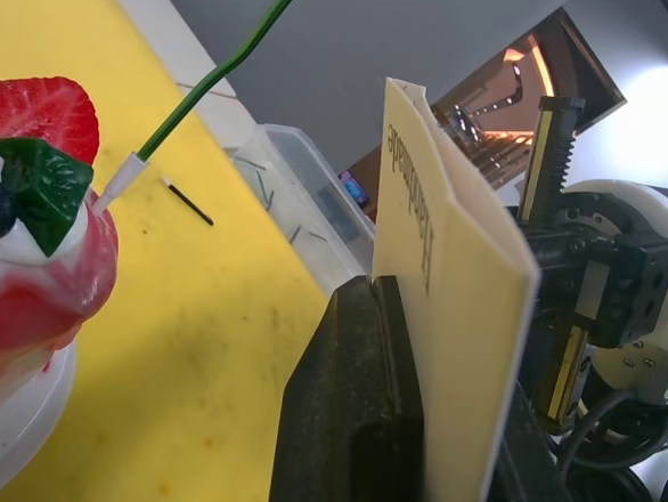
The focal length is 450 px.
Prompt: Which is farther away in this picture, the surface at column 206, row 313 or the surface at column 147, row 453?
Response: the surface at column 206, row 313

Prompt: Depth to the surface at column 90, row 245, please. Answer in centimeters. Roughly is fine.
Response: 13 cm

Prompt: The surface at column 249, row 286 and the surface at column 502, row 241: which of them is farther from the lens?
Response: the surface at column 249, row 286

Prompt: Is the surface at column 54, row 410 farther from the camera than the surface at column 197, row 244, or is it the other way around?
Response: the surface at column 197, row 244

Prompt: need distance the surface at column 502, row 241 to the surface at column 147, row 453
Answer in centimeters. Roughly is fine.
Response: 19 cm

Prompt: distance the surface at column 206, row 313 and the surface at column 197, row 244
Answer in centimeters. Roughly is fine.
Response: 6 cm

